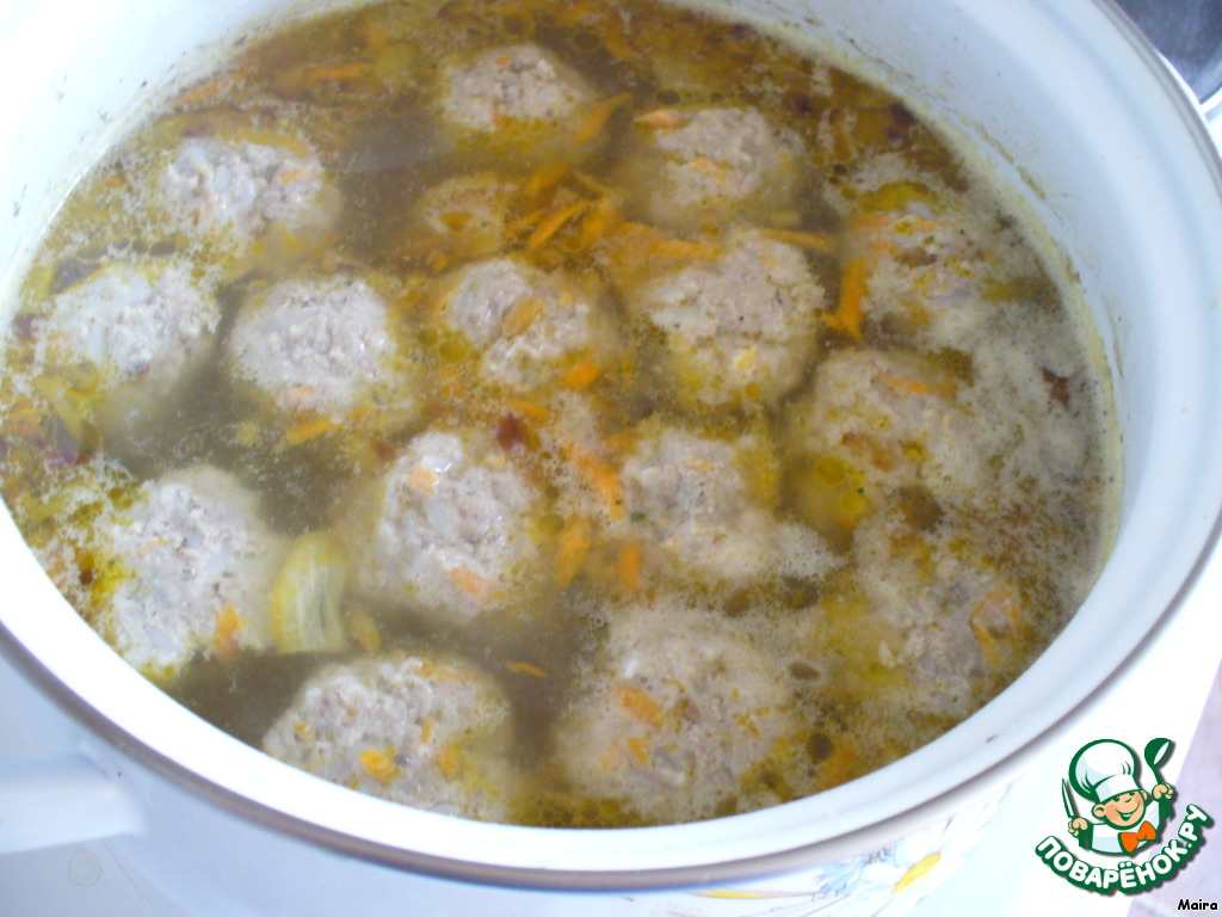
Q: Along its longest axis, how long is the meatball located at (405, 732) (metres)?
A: approx. 0.041 metres
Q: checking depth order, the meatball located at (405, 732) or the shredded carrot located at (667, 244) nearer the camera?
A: the meatball
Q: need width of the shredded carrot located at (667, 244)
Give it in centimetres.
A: approx. 0.5 centimetres
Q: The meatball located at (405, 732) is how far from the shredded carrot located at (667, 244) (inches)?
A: approx. 4.8 inches
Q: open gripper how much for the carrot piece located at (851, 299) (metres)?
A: approx. 0.005 metres
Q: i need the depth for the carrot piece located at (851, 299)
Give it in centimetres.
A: approx. 33.9 centimetres
